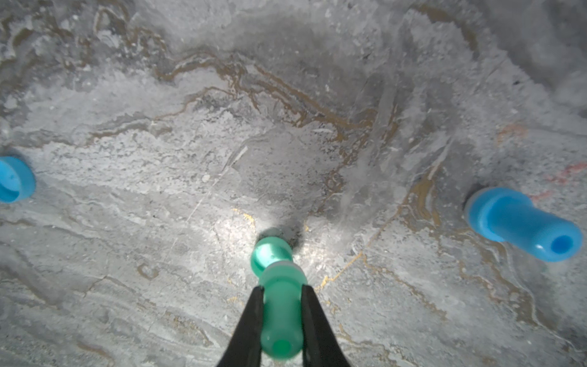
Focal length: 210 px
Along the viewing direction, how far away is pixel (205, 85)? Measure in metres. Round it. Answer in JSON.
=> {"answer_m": 0.11}
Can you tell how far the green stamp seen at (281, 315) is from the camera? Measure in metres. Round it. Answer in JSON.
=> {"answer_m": 0.08}
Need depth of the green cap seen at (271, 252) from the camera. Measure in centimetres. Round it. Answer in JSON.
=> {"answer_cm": 12}
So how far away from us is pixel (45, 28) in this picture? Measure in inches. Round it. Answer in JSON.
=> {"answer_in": 4}
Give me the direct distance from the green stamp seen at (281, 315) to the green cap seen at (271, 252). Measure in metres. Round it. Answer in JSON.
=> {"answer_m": 0.05}
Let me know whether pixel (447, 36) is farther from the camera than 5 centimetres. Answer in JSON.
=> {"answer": true}
